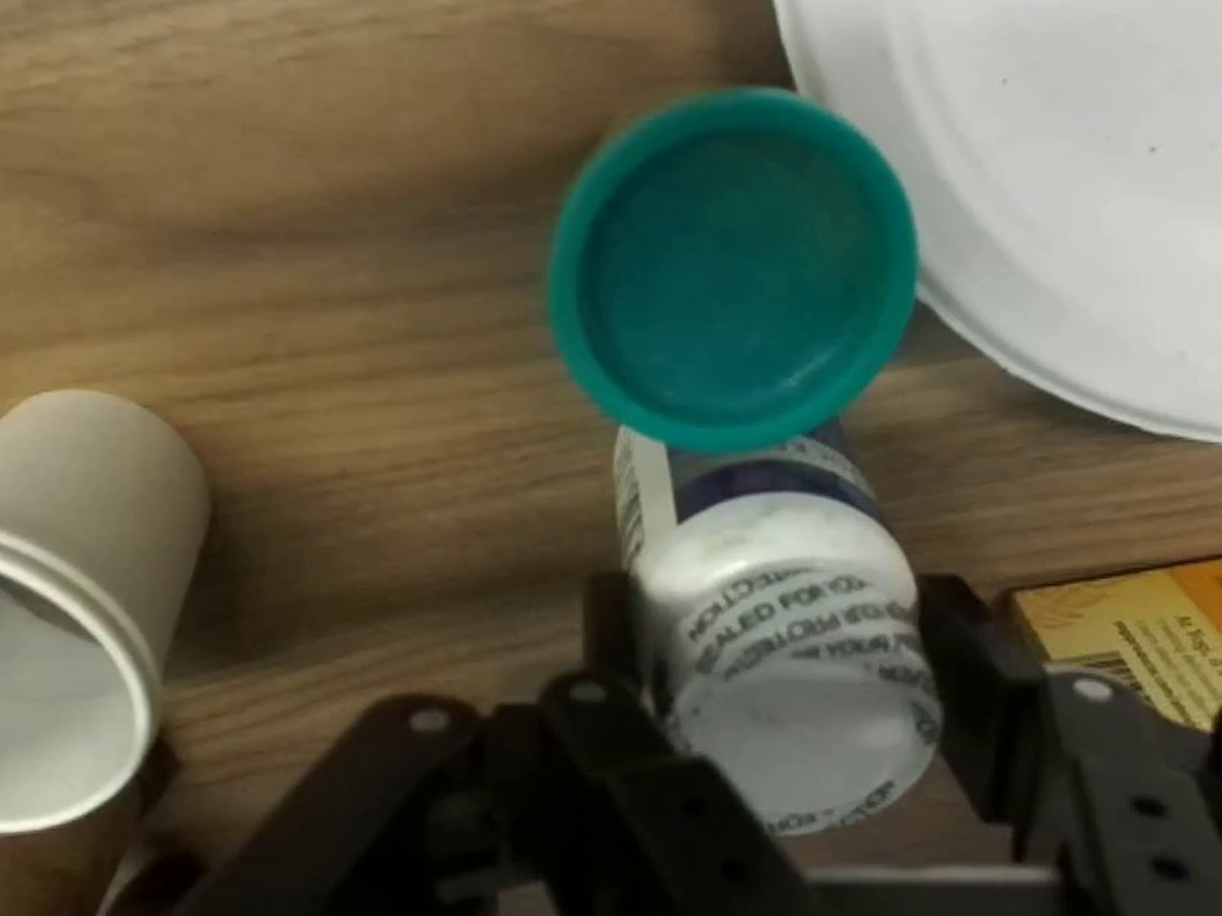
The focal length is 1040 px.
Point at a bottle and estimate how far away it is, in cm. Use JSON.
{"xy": [782, 589], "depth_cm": 14.3}
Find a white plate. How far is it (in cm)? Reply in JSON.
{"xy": [1209, 247], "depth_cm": 19.3}
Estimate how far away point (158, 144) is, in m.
0.184
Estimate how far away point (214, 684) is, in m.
0.251
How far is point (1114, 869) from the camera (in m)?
0.088
